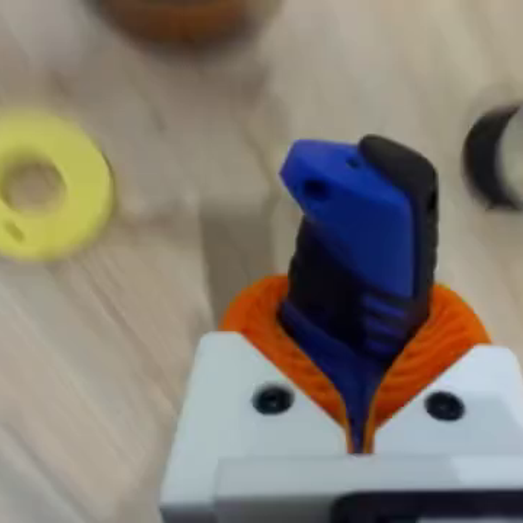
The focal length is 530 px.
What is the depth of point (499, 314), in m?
0.457
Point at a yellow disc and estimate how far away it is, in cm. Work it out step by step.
Pixel: (9, 138)
Edge pixels: (26, 111), (26, 259)
Span in the image = 259 − 111 = 148 px
Real span ≈ 8.8 cm
Depth = focal length × real span / span in the image = 530 × 8.8 / 148 = 31.5 cm
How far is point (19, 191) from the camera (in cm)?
32.6
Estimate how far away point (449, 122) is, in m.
0.421
